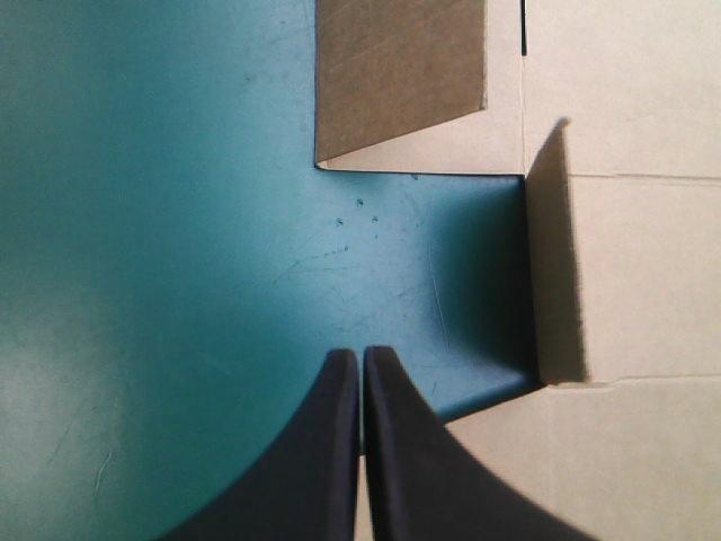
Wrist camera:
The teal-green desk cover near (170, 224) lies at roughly 0.253 m from the camera.
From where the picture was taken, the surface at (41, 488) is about 0.235 m away.
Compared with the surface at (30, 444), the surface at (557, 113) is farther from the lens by 0.050 m.
